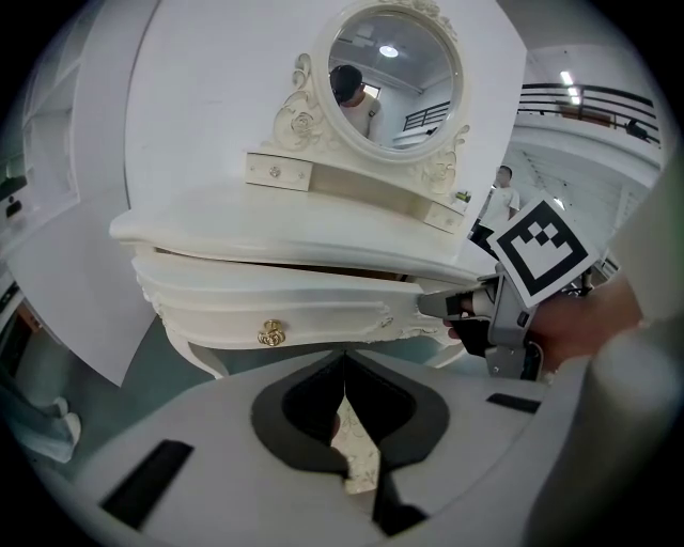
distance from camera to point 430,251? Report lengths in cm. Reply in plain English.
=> Point 430,251 lies at roughly 26.2 cm from the camera.
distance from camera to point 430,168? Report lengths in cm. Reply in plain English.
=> Point 430,168 lies at roughly 47.5 cm from the camera.
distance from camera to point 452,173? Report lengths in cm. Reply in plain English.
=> Point 452,173 lies at roughly 48.7 cm from the camera.
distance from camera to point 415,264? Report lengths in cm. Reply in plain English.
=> Point 415,264 lies at roughly 21.8 cm from the camera.
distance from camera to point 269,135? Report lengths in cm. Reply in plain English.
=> Point 269,135 lies at roughly 36.5 cm from the camera.
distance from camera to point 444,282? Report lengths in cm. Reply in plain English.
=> Point 444,282 lies at roughly 25.9 cm from the camera.
